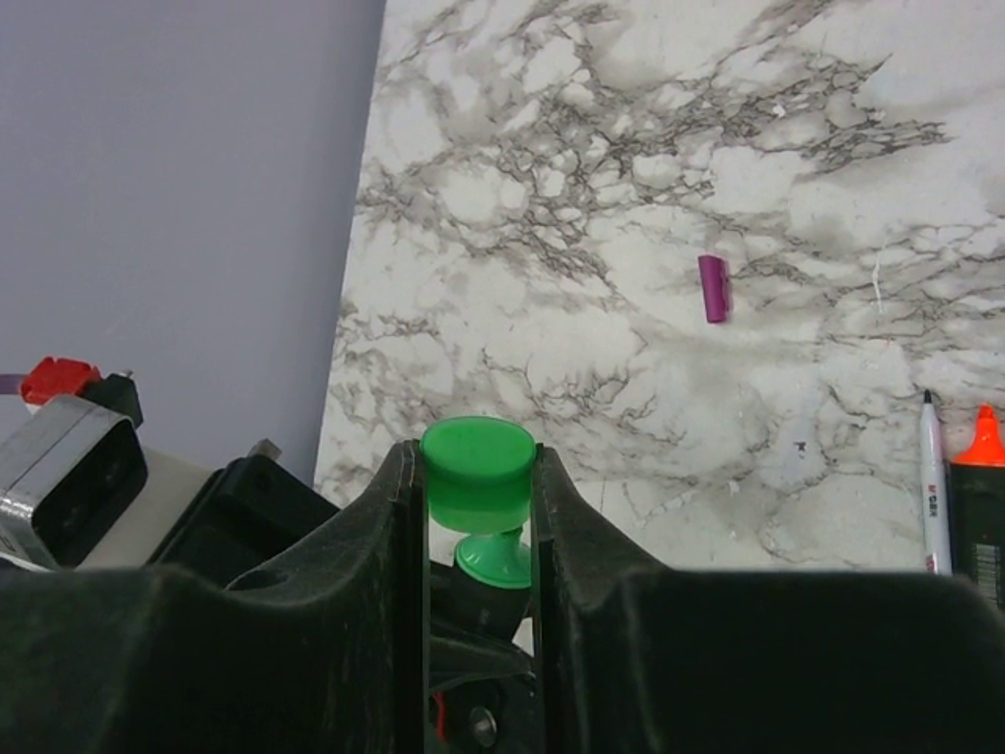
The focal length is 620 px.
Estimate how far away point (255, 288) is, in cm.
67.5
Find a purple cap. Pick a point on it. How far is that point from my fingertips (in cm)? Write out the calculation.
Where the fingertips would meet: pixel (483, 462), depth ≈ 14.9 cm
Purple cap: pixel (710, 266), depth ≈ 37.3 cm
Forward = object depth − fingertip depth = 37.3 − 14.9 = 22.4 cm
Right of the fingertips ≈ 12.9 cm
Down from the fingertips ≈ -8.9 cm
Total distance = √(forward² + right² + down²) = √(22.4² + 12.9² + (-8.9)²) = 27.3 cm
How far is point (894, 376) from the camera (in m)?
0.311
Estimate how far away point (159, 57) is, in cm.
57.4
